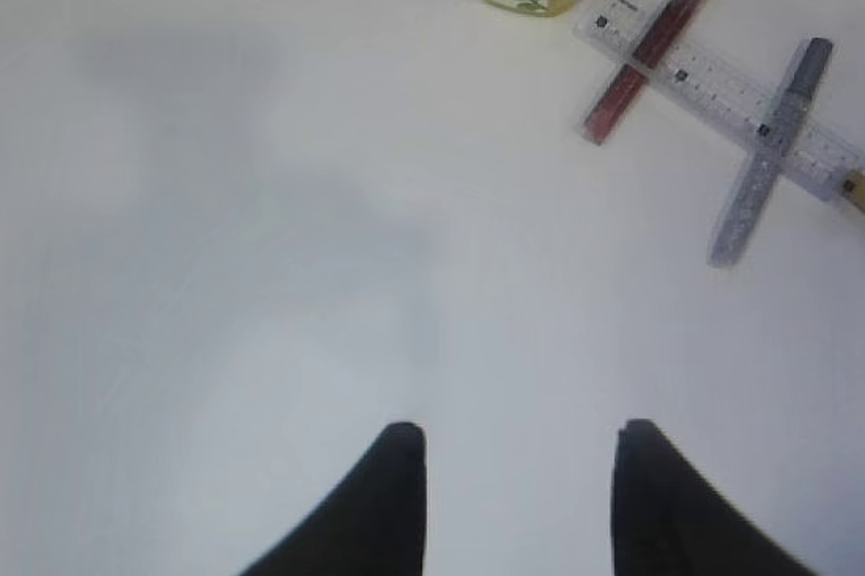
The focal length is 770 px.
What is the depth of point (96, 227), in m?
0.412
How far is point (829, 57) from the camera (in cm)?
40.5
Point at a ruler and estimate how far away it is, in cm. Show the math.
Location: (716, 92)
Opposite edges: (590, 4), (845, 178)
Apparent size = sqrt((845 - 590)**2 + (178 - 4)**2) = 309 px
Actual size ~ 16.1 cm
Distance = focal length * actual size / apparent size = 770 * 16.1 / 309 = 40.1 cm
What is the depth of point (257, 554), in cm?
38.7
